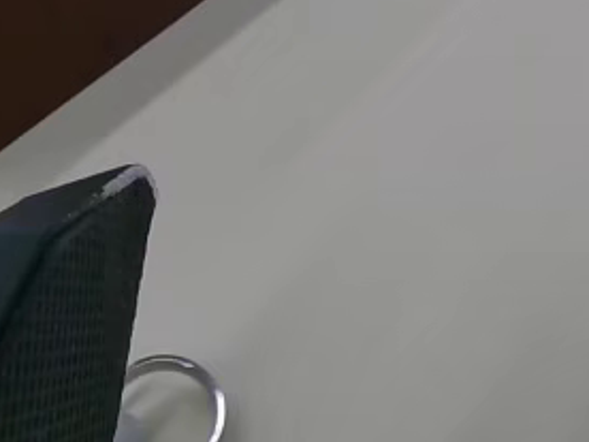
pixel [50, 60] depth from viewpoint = 22.2 cm
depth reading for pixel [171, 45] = 24.6 cm
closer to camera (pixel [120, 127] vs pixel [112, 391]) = Pixel [112, 391]
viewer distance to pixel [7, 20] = 20.8 cm
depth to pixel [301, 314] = 16.8 cm
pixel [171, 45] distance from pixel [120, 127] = 3.7 cm
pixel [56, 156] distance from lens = 21.7 cm
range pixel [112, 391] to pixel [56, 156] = 13.8 cm
